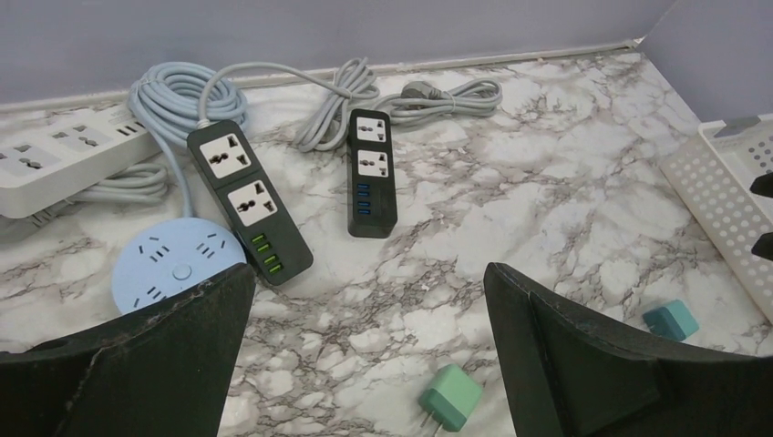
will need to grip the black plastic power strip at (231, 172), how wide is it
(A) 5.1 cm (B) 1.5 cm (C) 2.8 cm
A
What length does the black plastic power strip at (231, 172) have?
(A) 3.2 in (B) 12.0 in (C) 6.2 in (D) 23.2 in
C
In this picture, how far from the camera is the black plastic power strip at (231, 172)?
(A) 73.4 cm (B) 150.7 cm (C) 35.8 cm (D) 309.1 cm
C
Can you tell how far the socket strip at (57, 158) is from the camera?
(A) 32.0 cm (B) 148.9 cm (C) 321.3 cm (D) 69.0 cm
A
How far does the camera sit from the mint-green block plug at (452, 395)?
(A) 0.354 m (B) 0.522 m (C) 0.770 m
A
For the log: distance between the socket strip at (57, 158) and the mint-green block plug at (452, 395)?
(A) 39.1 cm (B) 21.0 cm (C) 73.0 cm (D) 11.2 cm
A
